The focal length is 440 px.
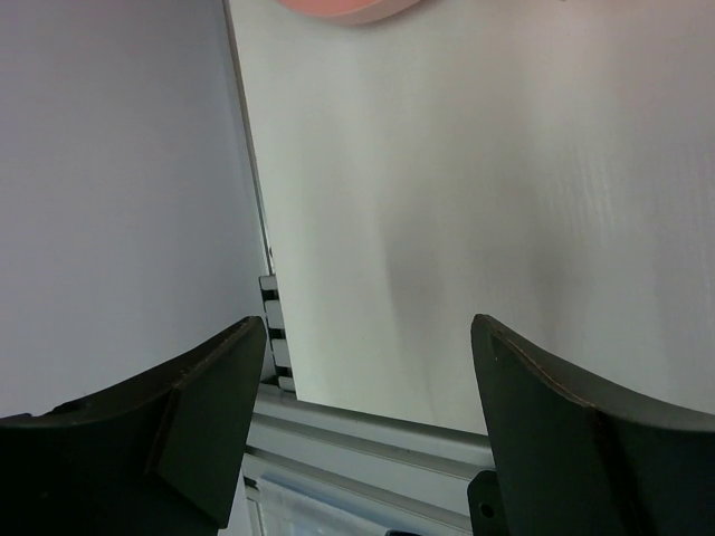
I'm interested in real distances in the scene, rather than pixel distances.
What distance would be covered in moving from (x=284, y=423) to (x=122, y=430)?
0.262 metres

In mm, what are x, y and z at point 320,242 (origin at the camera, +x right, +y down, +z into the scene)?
(-26, -15, 260)

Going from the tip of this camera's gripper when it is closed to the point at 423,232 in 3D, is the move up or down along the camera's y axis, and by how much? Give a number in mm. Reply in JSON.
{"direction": "up", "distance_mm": 37}

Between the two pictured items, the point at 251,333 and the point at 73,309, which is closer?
the point at 251,333

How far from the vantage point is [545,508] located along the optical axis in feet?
0.283

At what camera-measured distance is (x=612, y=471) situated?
6.2cm

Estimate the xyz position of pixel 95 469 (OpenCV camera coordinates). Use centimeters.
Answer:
(-3.7, 2.8, 5.9)

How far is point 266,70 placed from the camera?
0.265 m

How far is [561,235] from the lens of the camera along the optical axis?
0.563 feet

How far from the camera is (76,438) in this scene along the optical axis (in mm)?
55

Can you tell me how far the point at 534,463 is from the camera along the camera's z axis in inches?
3.62

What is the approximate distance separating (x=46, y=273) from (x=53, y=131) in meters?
0.086

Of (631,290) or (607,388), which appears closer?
(607,388)

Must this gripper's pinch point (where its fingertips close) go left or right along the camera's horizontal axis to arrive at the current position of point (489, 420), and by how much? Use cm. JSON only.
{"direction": "right", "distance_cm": 3.6}

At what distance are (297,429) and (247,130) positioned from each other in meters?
0.208

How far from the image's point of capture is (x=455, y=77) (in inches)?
7.41

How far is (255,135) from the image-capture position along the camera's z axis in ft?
0.929

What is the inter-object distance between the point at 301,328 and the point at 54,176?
175mm

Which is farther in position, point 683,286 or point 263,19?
point 263,19

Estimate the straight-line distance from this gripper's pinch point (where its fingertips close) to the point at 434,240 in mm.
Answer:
77

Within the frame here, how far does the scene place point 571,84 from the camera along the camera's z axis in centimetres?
16.0

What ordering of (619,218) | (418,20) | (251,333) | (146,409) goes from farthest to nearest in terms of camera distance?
(418,20)
(619,218)
(251,333)
(146,409)

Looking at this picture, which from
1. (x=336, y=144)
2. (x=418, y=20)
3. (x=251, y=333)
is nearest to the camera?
(x=251, y=333)

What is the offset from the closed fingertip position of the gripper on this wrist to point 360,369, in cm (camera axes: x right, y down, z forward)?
(-0.3, 4.0, 10.8)

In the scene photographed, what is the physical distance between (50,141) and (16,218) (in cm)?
5.1

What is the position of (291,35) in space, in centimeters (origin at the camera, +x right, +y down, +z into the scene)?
(-4.1, -13.2, 24.5)

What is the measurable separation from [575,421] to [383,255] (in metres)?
0.164
